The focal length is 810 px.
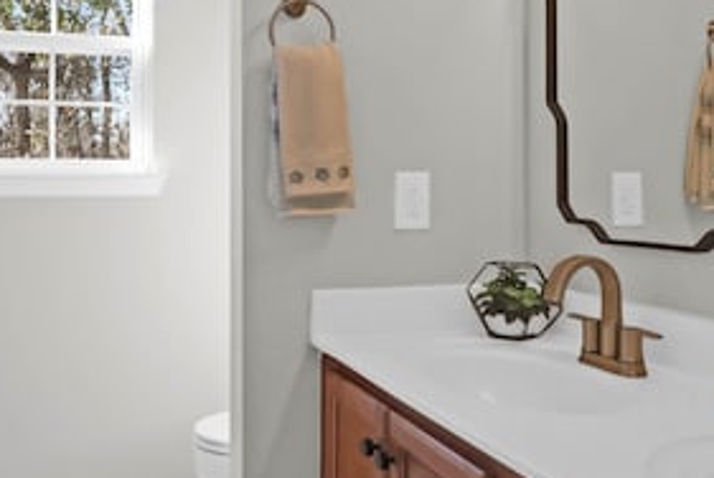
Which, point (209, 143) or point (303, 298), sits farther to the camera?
point (209, 143)

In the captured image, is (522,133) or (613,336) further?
(522,133)

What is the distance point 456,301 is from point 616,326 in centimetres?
45

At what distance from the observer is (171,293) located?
2.81 meters

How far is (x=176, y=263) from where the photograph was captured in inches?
110

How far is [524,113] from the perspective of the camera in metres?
2.06

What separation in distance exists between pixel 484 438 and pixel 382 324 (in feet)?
2.60

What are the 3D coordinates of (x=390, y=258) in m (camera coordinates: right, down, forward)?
(0.07, 0.04, 1.96)

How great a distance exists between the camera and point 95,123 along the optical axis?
2.76 m

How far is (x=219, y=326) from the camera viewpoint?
2873 mm

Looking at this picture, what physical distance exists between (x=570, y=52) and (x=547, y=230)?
42 centimetres

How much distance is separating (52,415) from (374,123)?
157 centimetres

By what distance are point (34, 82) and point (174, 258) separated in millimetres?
780

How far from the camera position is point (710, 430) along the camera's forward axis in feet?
3.97

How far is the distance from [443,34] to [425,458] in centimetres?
104

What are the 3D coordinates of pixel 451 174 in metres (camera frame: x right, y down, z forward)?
(0.22, -0.16, 2.01)

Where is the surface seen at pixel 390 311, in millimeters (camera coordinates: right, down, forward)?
(69, 168, 1945)

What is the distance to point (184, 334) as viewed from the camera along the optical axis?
9.28ft

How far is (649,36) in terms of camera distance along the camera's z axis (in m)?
1.69

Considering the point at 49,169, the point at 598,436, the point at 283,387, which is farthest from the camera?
the point at 49,169

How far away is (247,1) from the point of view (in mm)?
1800

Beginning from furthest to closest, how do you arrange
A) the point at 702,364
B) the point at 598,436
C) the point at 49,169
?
1. the point at 49,169
2. the point at 702,364
3. the point at 598,436

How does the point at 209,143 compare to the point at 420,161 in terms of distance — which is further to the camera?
the point at 209,143
